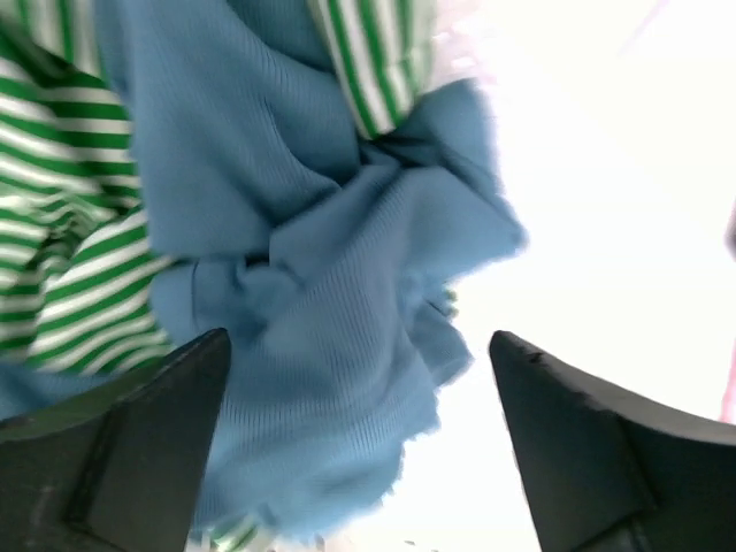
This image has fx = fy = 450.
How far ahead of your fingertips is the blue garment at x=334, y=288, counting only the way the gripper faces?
The axial distance from the jaws to the blue garment at x=334, y=288 is 1.2 cm.
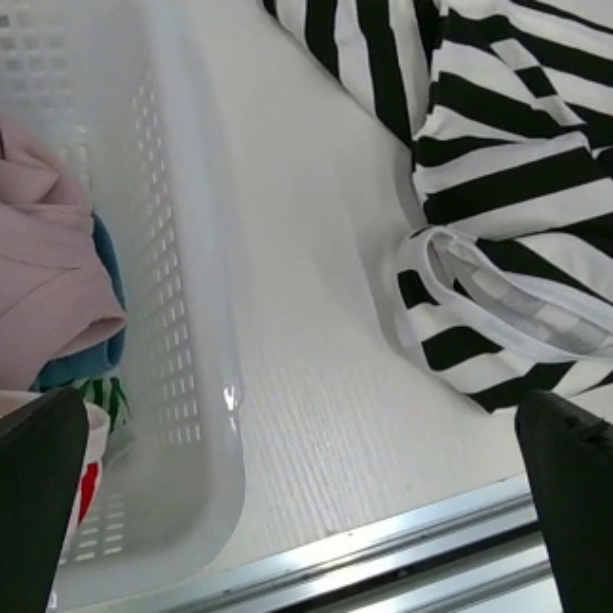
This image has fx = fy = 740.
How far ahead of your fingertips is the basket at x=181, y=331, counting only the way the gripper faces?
The axial distance from the jaws to the basket at x=181, y=331 is 10.8 cm.
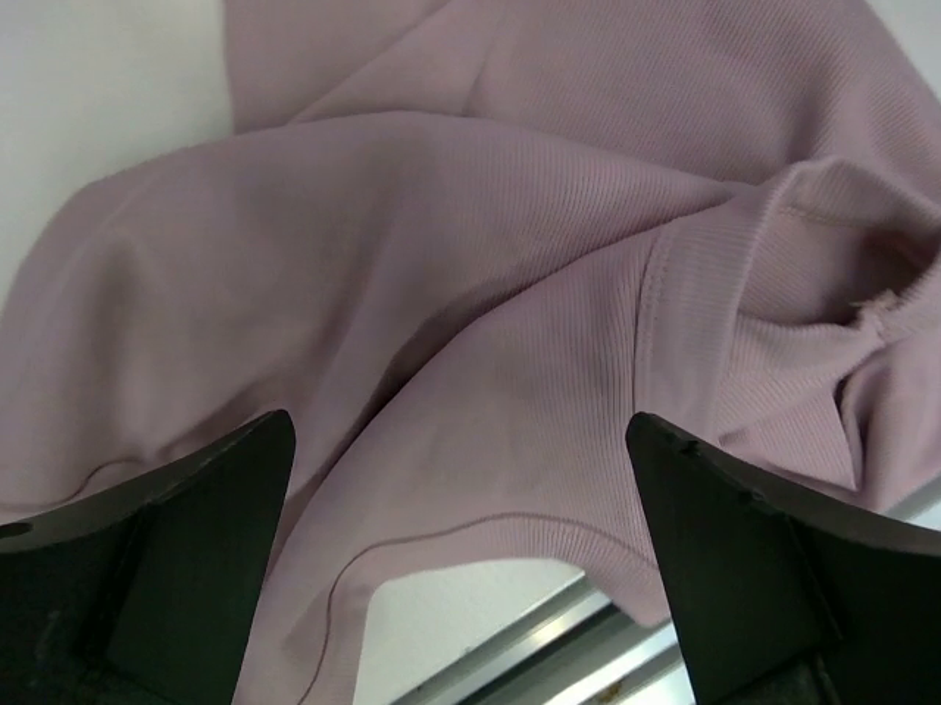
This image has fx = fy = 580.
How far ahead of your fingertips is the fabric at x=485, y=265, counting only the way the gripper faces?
The axial distance from the jaws to the fabric at x=485, y=265 is 4.0 cm.
